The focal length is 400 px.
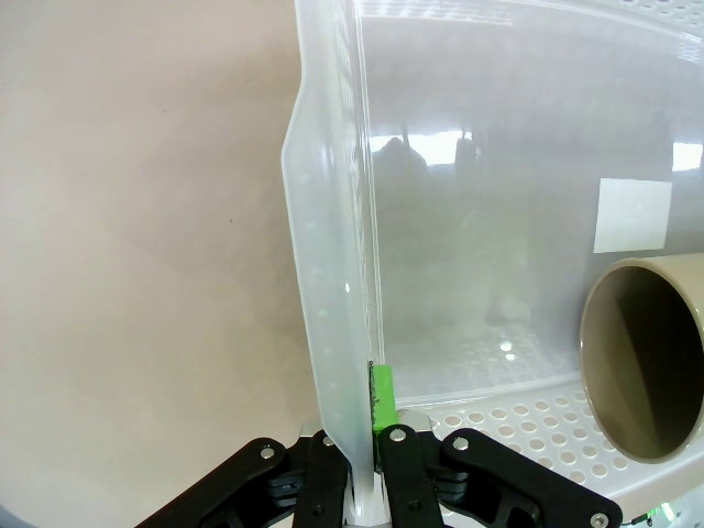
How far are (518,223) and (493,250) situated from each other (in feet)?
0.056

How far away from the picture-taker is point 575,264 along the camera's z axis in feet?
0.593

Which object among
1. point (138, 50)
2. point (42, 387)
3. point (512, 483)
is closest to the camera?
point (512, 483)

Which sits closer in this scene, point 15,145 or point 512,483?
point 512,483

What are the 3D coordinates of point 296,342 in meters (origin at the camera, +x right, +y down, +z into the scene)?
(-0.022, 0.033, 0.183)

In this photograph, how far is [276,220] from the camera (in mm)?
163

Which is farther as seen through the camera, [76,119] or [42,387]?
[42,387]

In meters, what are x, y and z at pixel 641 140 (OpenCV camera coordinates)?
(0.156, -0.069, 0.159)

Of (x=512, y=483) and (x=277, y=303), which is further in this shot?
(x=277, y=303)

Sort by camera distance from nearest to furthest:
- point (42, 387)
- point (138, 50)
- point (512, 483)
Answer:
point (512, 483), point (138, 50), point (42, 387)

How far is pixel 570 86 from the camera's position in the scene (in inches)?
5.82

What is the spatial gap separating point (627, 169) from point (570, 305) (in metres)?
0.079

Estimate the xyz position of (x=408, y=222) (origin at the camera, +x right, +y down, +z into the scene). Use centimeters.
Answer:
(2.8, -2.1, 16.6)

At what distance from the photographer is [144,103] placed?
138 mm

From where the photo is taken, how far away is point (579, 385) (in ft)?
0.654

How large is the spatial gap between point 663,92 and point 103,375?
33.7 cm

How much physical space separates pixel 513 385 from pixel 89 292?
0.736 ft

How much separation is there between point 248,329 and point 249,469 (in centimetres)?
9.6

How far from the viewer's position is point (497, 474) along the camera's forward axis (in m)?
0.080

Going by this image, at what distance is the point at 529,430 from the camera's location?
0.178 meters

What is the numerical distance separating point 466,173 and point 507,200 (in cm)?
2.4

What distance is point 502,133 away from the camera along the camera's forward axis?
15.5cm

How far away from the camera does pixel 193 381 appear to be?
0.184 meters
